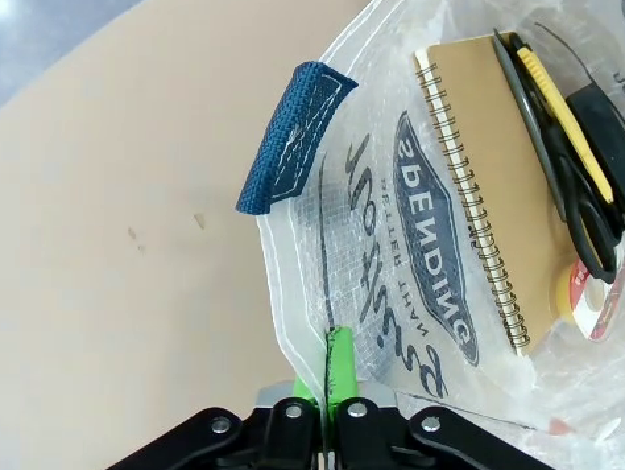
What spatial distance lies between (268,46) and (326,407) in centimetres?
33.0

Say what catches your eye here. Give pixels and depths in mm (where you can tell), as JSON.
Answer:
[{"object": "tape roll", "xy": [587, 296]}, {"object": "navy strap", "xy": [294, 134], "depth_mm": 128}, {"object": "tan spiral notebook", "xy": [491, 182]}]

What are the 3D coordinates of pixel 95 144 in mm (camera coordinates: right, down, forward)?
(-184, -75, 373)

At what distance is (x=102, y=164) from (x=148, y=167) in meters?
0.043

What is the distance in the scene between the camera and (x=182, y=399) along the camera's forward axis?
0.374m

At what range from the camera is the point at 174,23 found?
372 mm

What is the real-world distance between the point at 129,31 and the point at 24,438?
0.391 metres

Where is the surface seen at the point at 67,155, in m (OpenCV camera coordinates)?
(-0.212, -0.067, 0.373)

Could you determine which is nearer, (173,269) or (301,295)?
(301,295)

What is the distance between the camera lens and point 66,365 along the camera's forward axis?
1.226ft

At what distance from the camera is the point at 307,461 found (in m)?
0.086

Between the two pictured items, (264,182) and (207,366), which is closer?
(264,182)

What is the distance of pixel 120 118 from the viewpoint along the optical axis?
37.3 cm

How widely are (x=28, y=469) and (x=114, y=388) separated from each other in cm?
14.6

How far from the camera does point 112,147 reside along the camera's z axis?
373 mm

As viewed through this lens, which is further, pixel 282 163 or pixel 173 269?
pixel 173 269

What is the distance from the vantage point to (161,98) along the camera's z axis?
1.224ft

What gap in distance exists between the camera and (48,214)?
1.225 feet
